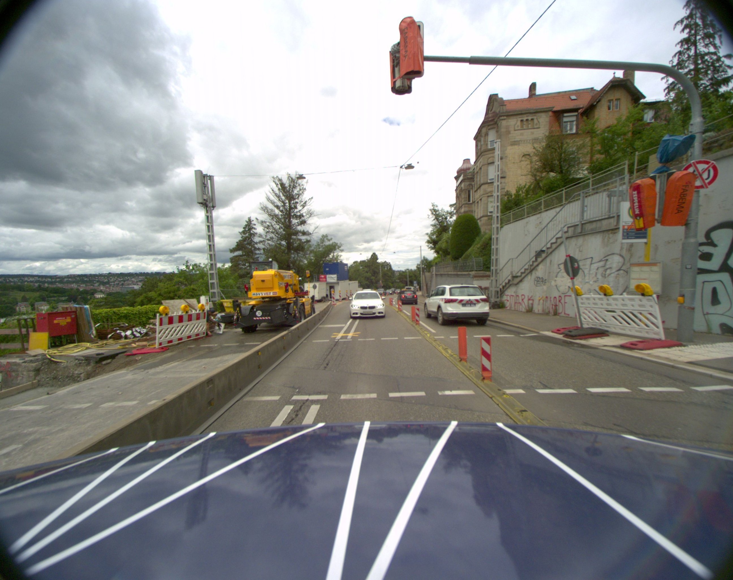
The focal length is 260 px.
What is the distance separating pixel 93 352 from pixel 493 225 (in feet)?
58.1

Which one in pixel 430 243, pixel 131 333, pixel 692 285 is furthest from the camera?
pixel 430 243

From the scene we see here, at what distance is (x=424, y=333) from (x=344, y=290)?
32.0 metres

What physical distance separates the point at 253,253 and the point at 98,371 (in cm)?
3126

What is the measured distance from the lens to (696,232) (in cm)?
629

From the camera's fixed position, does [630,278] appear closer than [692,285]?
No

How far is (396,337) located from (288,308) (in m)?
4.96

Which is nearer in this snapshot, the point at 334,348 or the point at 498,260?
the point at 334,348

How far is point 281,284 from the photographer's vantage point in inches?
416

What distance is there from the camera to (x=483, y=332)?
9.18 metres

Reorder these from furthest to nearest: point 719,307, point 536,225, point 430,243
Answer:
point 430,243
point 536,225
point 719,307

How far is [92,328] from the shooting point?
819cm

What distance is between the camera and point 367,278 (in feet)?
253

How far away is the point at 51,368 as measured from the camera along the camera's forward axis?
6.63 m

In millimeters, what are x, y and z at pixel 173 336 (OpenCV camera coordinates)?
(-7421, 1680, 9844)

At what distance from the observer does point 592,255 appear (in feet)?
29.9

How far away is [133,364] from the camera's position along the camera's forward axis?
6.74m

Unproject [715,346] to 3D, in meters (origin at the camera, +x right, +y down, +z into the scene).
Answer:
(7.49, 1.16, 5.55)

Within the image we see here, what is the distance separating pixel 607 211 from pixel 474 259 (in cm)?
990

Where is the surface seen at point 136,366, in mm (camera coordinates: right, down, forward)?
(-6013, 1901, 6691)

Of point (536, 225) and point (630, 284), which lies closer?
point (630, 284)

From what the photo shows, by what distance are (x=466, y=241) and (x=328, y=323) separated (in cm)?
1607

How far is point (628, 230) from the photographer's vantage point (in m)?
6.87
